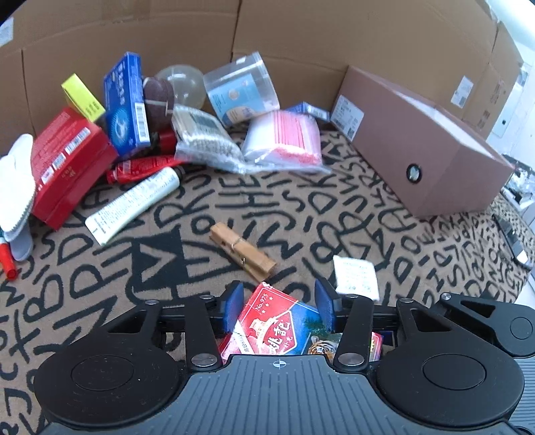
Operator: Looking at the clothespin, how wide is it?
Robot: Approximately 1.8 centimetres
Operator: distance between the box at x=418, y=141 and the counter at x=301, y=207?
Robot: Approximately 17.6 centimetres
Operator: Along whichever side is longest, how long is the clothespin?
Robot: Approximately 6.2 centimetres
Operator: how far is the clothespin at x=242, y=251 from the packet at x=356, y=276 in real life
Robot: Approximately 9.6 centimetres
